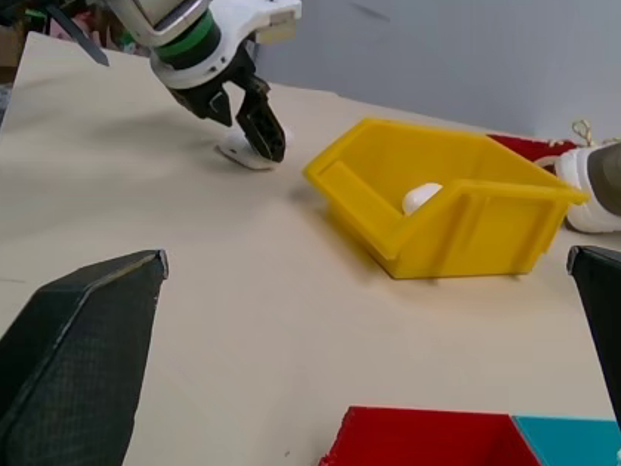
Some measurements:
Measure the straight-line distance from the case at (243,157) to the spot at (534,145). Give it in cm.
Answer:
About 40.0 cm.
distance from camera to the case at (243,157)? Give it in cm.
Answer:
51.8 cm.
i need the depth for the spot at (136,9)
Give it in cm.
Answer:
It's 36.2 cm away.
